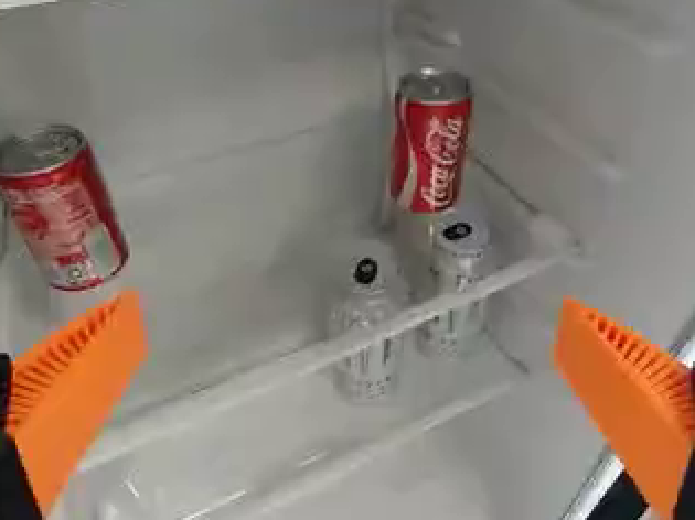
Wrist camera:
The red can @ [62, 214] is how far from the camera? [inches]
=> Somewhere near 12.7 in.
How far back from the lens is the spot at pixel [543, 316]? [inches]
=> The spot at pixel [543, 316] sits about 18.2 in away.
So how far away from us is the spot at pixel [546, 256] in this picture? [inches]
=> The depth is 15.1 in.
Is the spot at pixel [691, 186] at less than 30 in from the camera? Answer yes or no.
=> yes
